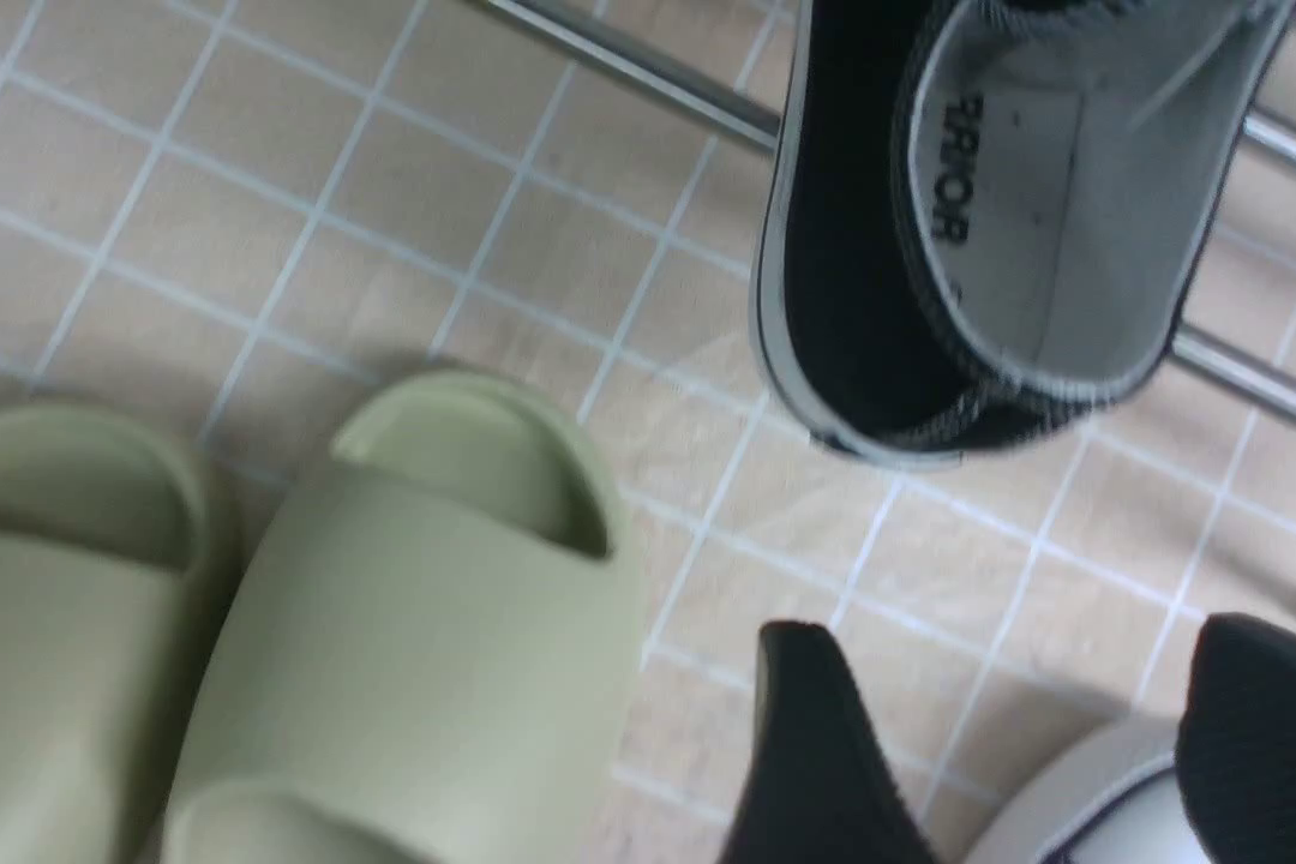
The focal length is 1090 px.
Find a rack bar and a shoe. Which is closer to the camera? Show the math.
Rack bar: pixel (606, 49), depth ≈ 25.3 cm
Shoe: pixel (1012, 133), depth ≈ 18.4 cm
Depths: 18.4 < 25.3
Answer: shoe
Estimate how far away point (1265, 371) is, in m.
0.335
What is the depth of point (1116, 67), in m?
0.184
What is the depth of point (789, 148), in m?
0.181
